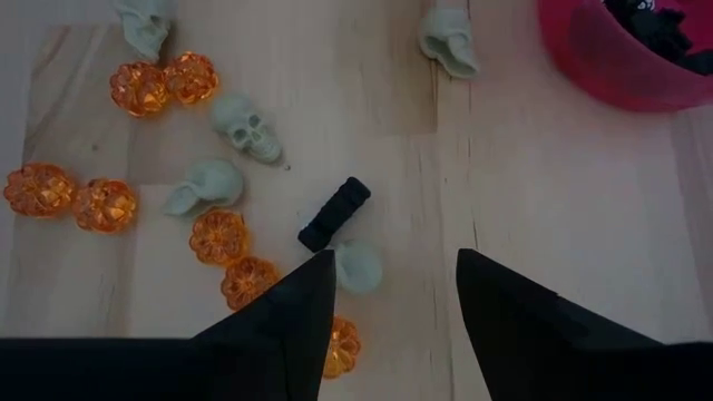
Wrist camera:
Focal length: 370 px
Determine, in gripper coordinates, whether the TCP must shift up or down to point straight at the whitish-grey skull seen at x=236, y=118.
Move the gripper up.
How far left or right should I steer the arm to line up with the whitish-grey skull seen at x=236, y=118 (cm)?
Best guess: 6.1 centimeters left.
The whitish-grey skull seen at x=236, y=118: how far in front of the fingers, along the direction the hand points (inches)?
Around 2.1 inches to go.
